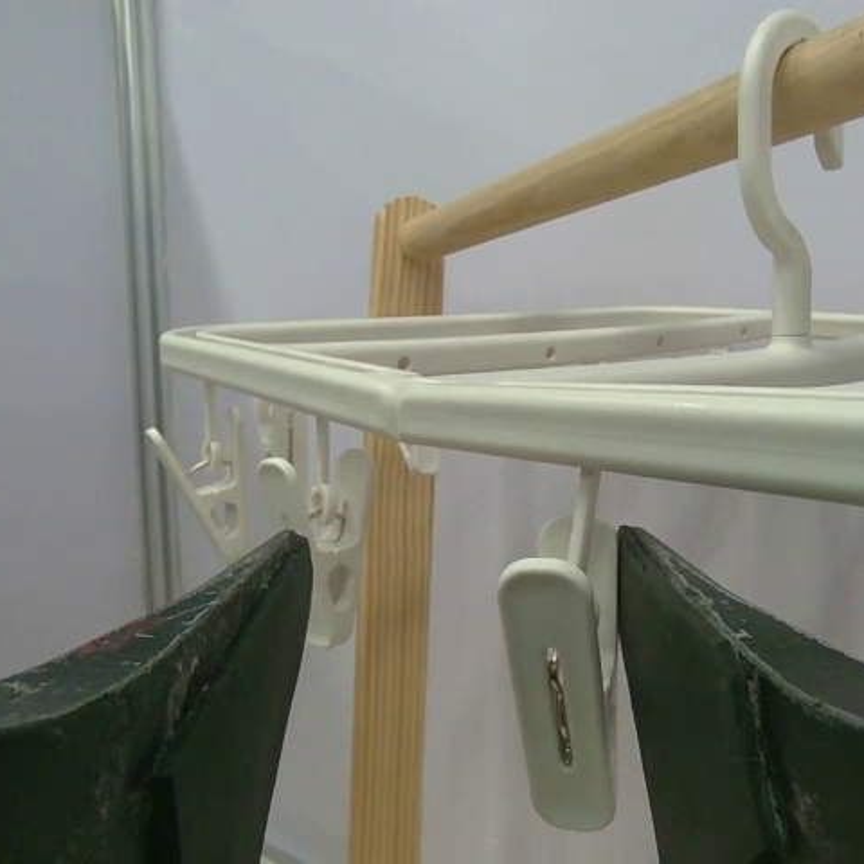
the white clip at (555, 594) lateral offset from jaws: right by 0.7 in
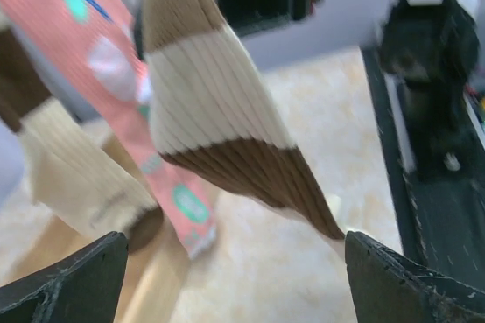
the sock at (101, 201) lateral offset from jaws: left by 5.0 in
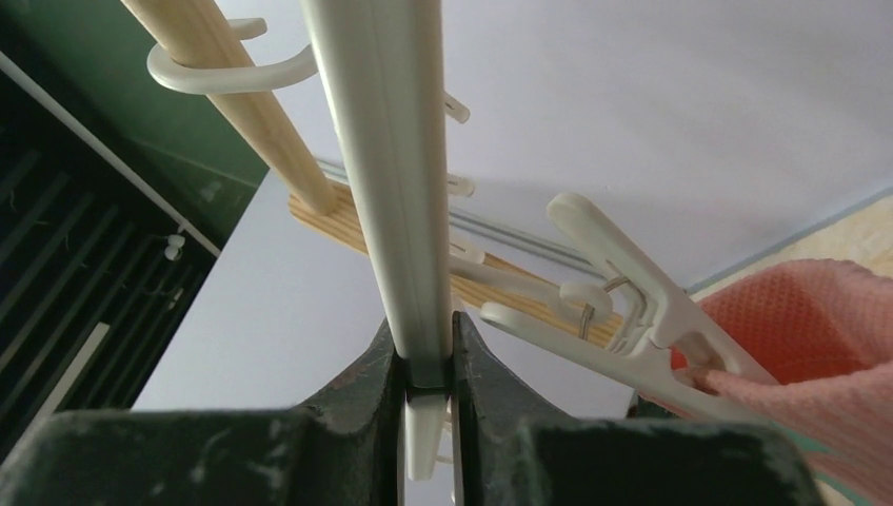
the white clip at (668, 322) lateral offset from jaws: right by 3.4 in
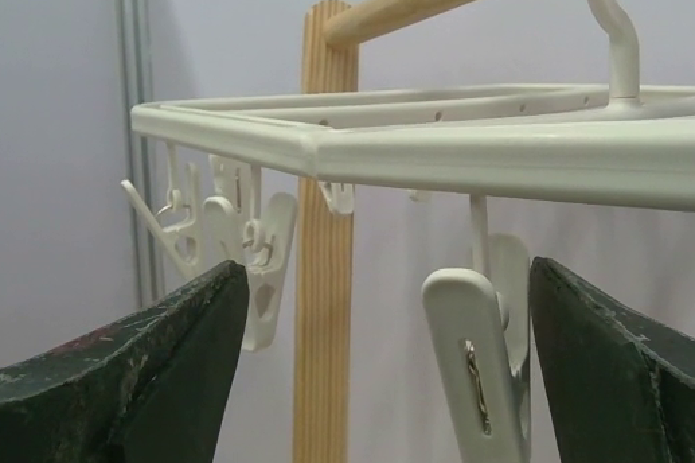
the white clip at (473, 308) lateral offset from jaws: right by 0.8 in
